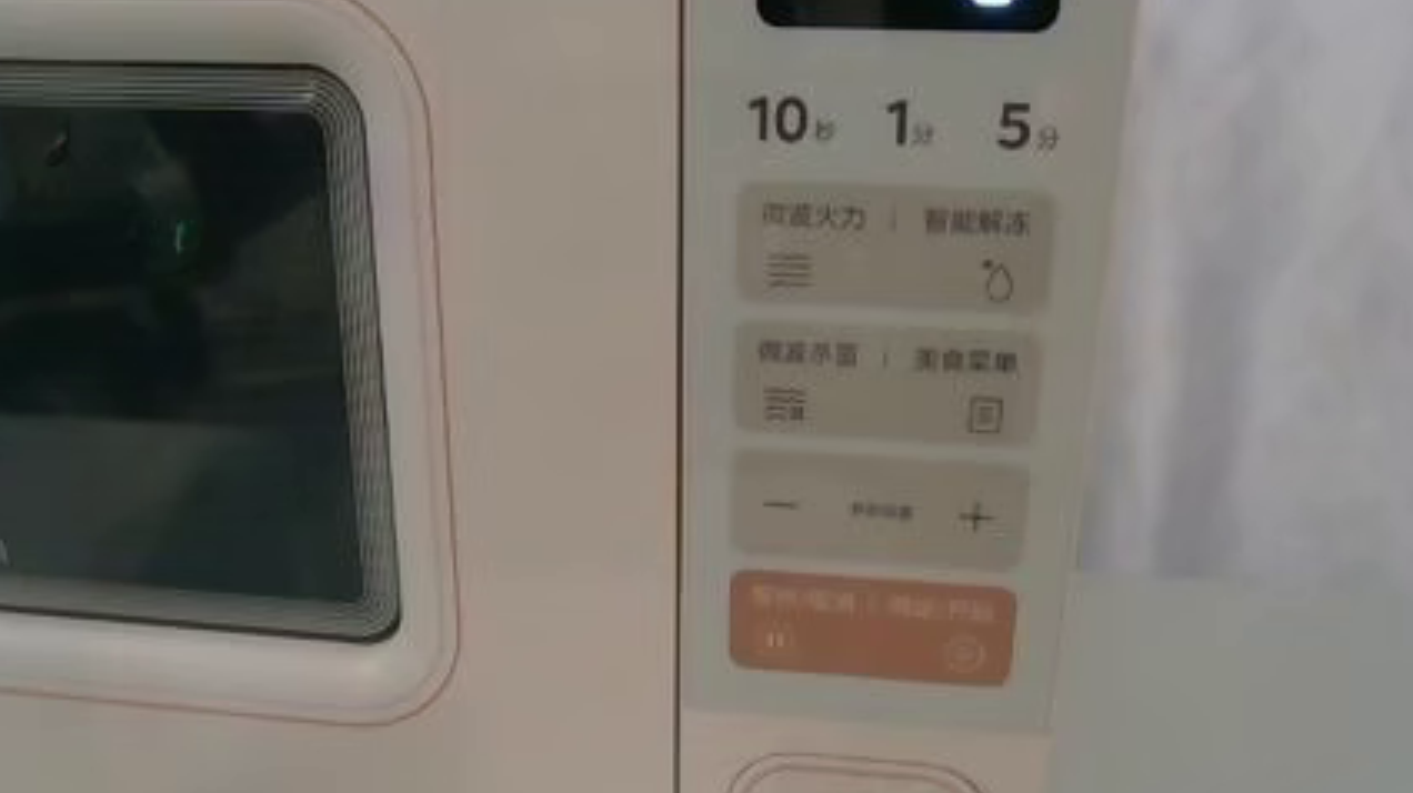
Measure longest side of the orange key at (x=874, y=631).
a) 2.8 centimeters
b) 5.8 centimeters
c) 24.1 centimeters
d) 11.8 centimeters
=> b) 5.8 centimeters
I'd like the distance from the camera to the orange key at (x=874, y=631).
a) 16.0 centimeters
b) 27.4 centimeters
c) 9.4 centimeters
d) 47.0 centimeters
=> b) 27.4 centimeters
